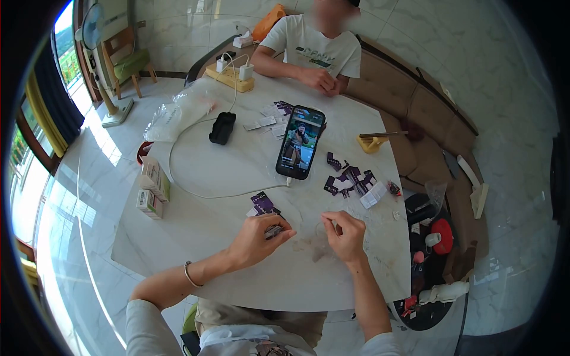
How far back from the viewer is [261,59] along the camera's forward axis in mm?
632

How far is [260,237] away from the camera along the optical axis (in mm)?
285

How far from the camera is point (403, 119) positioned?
59.61 inches

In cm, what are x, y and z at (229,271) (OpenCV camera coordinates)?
(-9.8, 15.4, 26.2)

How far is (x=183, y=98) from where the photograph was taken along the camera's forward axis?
0.45m

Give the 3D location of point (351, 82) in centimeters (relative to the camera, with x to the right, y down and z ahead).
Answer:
(51.5, -77.5, 126.0)

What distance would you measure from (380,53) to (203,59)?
1.63 m

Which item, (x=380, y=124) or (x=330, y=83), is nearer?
(x=330, y=83)

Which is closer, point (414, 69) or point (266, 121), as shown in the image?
point (266, 121)

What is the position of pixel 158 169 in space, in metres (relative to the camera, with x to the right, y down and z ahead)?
(-0.257, -0.018, 0.296)

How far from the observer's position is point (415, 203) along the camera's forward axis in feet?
6.05

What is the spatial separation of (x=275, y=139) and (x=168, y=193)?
0.32 metres

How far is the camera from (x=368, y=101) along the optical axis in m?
1.38

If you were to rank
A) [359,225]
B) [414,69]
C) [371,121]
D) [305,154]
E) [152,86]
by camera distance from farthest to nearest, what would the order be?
[152,86], [414,69], [371,121], [305,154], [359,225]

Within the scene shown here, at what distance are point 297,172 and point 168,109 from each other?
430mm

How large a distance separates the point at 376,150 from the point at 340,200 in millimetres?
281

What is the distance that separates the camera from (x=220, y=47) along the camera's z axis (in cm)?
114.5

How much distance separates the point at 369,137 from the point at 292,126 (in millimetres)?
338

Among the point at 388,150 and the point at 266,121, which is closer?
the point at 266,121

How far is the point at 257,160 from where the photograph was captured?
1.481ft

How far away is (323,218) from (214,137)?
340 mm

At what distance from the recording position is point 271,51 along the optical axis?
0.64 m

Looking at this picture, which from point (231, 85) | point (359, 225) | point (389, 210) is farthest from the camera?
point (231, 85)
